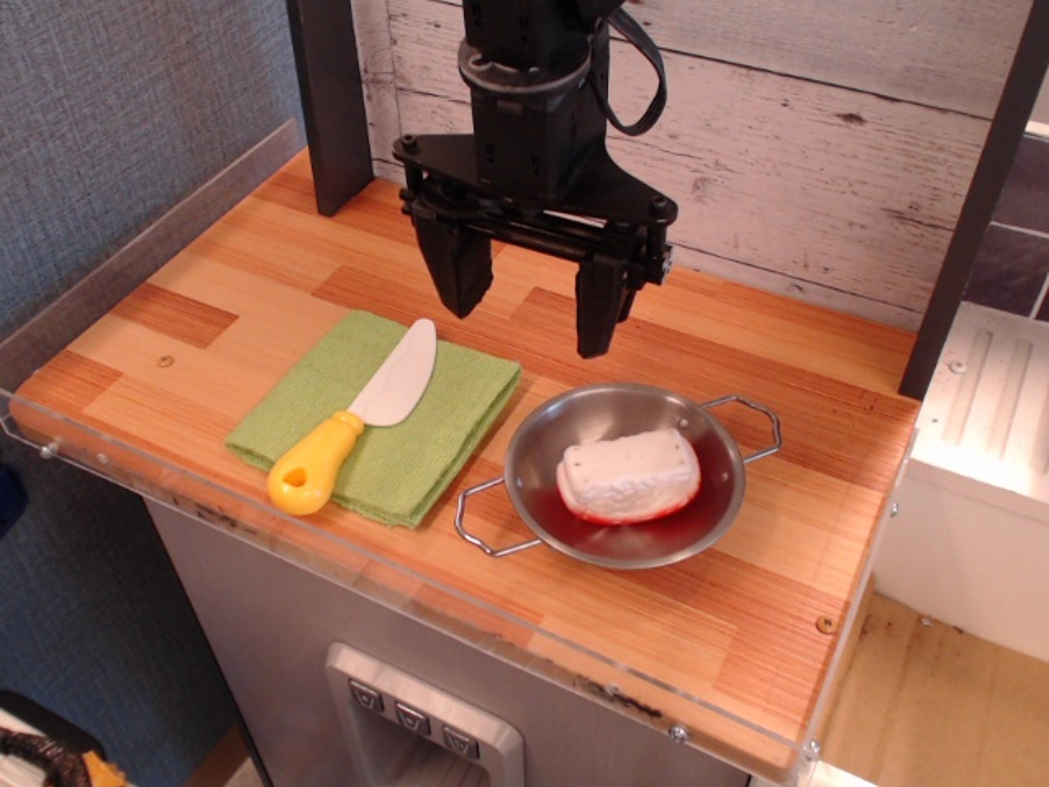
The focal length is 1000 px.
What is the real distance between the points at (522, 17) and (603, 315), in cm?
10.6
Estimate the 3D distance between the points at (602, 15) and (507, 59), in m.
0.030
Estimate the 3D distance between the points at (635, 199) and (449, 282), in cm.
8.2
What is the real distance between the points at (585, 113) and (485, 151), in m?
0.035
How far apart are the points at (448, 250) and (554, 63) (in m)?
0.087
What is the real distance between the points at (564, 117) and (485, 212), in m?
0.054
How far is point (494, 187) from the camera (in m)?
0.328
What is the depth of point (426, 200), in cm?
34.9
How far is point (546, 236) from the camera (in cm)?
34.2
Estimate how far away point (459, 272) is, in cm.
36.8
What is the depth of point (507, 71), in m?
0.292
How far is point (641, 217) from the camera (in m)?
0.315
